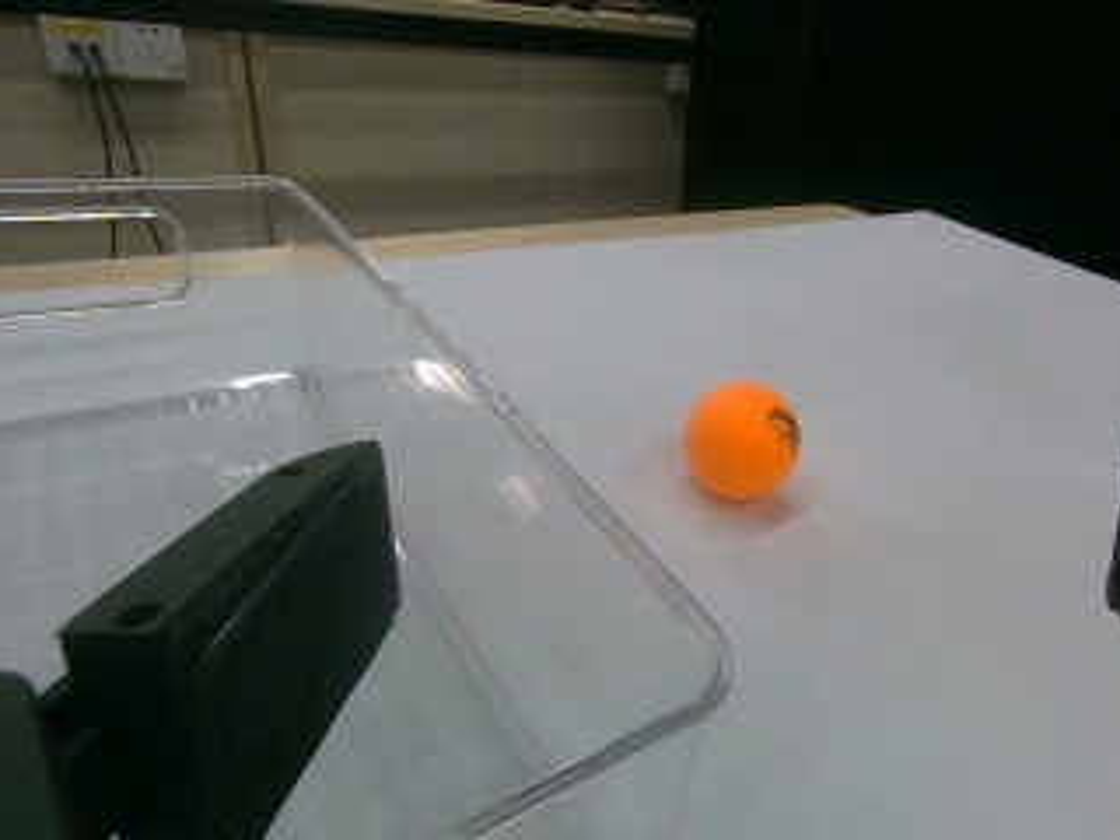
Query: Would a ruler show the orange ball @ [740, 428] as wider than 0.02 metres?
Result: Yes.
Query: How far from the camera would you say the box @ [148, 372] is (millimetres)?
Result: It's roughly 273 millimetres from the lens.
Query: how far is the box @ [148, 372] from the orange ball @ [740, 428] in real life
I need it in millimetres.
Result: Approximately 214 millimetres.
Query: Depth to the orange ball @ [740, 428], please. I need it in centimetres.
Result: I'd say 24.6 centimetres.
